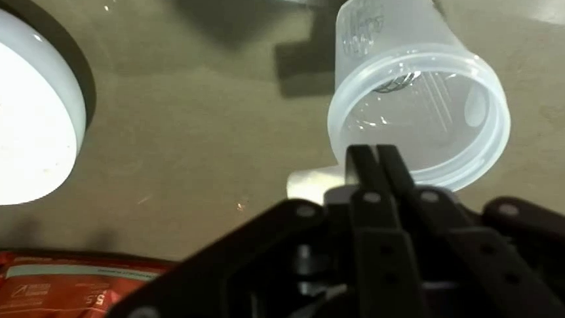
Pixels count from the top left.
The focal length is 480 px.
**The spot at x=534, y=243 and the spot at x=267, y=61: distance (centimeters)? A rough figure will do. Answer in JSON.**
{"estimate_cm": 28}

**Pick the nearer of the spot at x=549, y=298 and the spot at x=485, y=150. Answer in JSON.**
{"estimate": "spot at x=549, y=298"}

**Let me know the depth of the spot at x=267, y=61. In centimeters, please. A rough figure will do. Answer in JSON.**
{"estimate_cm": 37}

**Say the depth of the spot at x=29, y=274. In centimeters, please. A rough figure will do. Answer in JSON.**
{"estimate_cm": 49}

